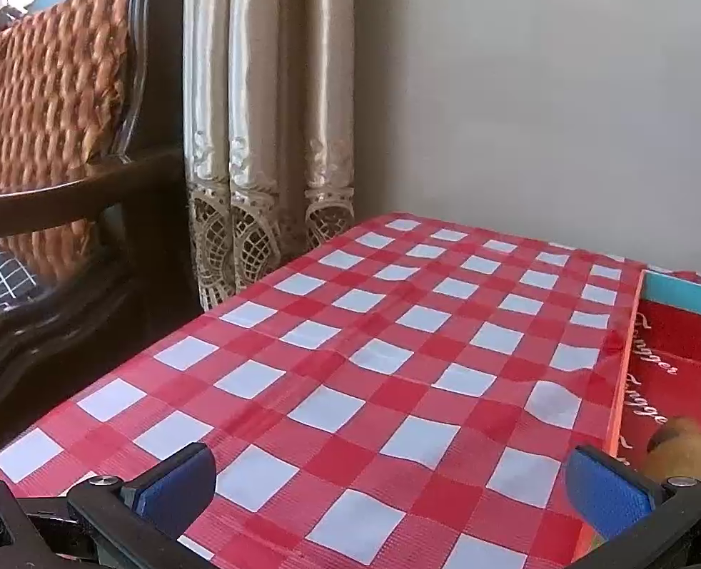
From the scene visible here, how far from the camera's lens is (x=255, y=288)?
43.5cm

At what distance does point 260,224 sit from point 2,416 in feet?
1.28

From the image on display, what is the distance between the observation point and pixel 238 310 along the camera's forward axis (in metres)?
0.40

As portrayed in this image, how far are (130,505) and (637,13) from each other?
24.02 inches

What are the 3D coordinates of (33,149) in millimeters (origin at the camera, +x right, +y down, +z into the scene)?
(-537, -234, 766)

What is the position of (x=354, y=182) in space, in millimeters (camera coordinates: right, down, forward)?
(4, -127, 661)

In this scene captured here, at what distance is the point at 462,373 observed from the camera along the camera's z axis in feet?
1.05

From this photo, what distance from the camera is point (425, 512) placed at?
8.58 inches

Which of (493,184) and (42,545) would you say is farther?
(493,184)

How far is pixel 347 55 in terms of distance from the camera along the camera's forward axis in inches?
23.36

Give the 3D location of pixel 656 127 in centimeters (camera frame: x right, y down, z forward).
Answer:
(32.6, -17.7, 49.2)

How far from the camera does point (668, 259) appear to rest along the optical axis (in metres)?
0.53

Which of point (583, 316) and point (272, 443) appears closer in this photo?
point (272, 443)

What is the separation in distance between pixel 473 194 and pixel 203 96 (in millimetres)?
344

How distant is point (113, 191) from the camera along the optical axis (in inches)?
23.84

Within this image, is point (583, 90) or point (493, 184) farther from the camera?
point (493, 184)

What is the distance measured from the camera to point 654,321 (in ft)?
1.10

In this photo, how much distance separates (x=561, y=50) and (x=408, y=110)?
0.670 feet

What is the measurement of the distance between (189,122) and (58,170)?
0.26 m

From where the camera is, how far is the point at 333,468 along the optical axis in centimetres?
24.5

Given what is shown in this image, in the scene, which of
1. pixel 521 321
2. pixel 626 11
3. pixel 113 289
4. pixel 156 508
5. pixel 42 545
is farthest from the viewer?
pixel 113 289

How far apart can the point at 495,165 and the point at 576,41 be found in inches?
7.02

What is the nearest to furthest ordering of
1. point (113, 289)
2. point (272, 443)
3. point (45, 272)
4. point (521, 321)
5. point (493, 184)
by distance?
point (272, 443), point (521, 321), point (493, 184), point (113, 289), point (45, 272)
